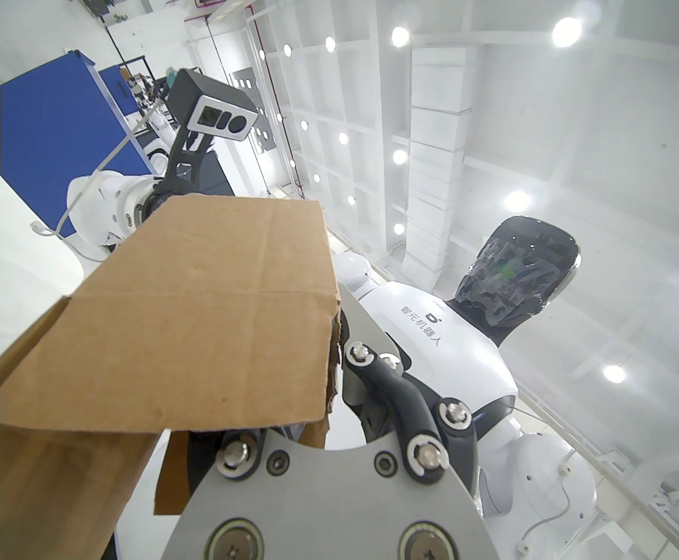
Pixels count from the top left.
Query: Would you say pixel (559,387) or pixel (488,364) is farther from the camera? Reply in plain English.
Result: That would be pixel (559,387).
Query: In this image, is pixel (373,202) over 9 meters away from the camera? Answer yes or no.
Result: No.
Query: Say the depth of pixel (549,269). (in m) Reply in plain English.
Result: 0.43 meters from the camera.
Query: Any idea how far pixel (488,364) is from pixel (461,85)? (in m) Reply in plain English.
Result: They're about 3.99 meters apart.
